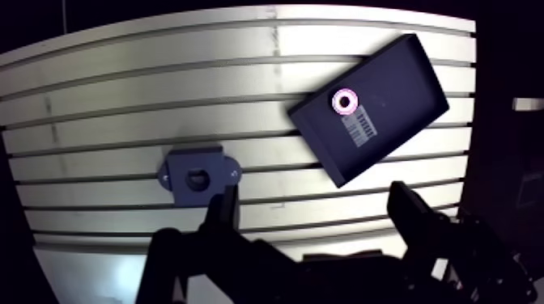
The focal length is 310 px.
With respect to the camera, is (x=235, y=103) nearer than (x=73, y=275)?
Yes

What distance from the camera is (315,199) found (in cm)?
46.0

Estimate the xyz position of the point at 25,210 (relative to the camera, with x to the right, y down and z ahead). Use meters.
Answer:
(-0.429, 0.102, 0.443)

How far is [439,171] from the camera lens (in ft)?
1.498

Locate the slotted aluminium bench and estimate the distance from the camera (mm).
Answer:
[105, 105], 396 mm

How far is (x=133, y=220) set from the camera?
45.5cm

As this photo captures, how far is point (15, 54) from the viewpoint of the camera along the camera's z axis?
0.358 metres

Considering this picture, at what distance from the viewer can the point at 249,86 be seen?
400 millimetres

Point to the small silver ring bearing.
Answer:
(348, 101)

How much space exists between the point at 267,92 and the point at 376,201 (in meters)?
0.241

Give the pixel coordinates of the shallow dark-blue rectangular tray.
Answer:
(400, 84)

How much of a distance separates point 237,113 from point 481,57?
161.6 centimetres

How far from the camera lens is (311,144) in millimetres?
397

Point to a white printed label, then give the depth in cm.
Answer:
(365, 126), 41.9 cm

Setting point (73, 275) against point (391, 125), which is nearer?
point (391, 125)

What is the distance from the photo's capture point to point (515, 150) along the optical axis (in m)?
1.520

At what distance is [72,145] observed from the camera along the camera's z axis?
1.347 ft

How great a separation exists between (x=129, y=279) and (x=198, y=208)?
0.635 feet

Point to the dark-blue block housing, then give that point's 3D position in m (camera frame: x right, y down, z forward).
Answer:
(196,174), at (-0.090, 0.027, 0.433)

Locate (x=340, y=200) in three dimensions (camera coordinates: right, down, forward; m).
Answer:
(0.122, 0.070, 0.461)

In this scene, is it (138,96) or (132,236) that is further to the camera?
(132,236)

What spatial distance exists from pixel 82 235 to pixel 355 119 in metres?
0.481
